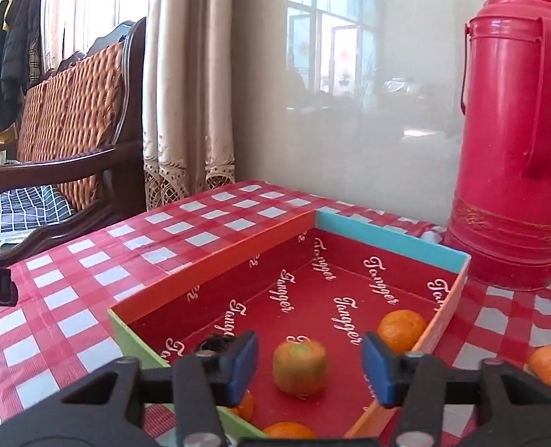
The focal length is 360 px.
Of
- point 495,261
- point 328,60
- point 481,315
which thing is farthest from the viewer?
point 328,60

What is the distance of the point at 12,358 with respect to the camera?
23.0 cm

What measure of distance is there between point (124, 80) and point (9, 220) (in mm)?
486

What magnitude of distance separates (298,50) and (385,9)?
17.9 cm

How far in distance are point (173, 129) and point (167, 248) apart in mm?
338

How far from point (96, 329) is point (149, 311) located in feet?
0.274

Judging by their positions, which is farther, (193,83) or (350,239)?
(193,83)

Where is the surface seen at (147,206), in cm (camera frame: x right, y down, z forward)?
(-27.9, -4.0, 75.4)

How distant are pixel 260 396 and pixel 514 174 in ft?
0.990

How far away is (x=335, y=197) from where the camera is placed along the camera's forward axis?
2.050 ft

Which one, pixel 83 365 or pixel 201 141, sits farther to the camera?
pixel 201 141

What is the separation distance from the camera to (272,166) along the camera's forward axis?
706mm

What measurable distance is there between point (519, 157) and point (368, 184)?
0.302 metres

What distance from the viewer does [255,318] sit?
0.293 metres

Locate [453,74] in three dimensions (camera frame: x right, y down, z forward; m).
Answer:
(0.246, -0.219, 0.437)

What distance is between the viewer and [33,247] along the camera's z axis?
0.683m

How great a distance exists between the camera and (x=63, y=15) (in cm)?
140.9

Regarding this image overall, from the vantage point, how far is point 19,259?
2.130ft

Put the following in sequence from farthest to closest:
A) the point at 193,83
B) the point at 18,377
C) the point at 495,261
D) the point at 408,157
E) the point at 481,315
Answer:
1. the point at 193,83
2. the point at 408,157
3. the point at 495,261
4. the point at 481,315
5. the point at 18,377

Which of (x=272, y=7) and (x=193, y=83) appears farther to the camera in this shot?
(x=193, y=83)

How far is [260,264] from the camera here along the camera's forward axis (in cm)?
32.3

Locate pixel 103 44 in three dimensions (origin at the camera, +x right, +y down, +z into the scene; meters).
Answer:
(-0.549, -0.568, 0.944)

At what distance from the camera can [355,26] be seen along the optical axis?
20.33 inches
